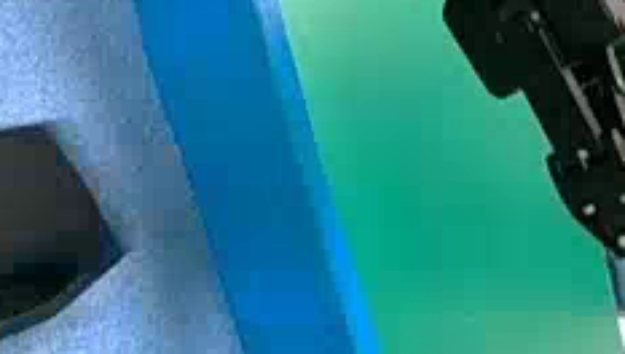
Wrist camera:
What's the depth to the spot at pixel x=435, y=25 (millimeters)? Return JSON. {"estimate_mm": 664}
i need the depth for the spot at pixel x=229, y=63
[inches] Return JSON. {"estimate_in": 13}
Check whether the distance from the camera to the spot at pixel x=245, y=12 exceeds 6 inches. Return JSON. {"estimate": true}
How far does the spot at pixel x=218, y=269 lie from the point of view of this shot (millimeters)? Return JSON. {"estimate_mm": 372}
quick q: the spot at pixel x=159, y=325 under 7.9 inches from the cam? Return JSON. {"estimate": false}
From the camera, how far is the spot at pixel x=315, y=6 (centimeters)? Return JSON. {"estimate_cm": 51}
